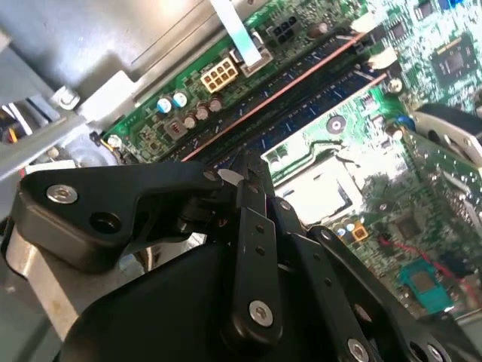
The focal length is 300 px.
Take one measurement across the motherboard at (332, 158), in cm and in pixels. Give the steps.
True size ≈ 19.2 cm
Edge pixels: (120, 158), (475, 158)
Apparent size = 475 - 120 = 355 px
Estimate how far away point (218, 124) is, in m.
0.167
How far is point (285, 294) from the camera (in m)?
0.080
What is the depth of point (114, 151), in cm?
18.8
